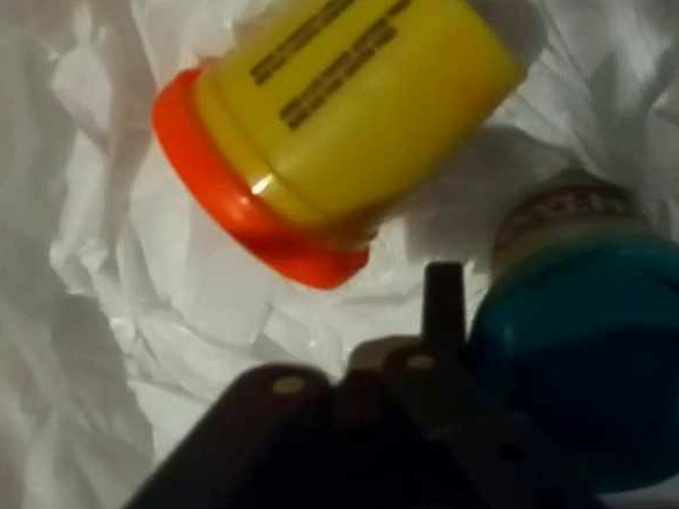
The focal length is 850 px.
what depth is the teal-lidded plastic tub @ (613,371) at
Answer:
144 mm
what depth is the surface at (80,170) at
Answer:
181 mm
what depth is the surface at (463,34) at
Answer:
138 mm
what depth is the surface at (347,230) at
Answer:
151 mm
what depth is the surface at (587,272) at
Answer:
143 mm
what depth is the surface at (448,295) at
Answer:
148 mm
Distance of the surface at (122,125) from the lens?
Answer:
173 mm
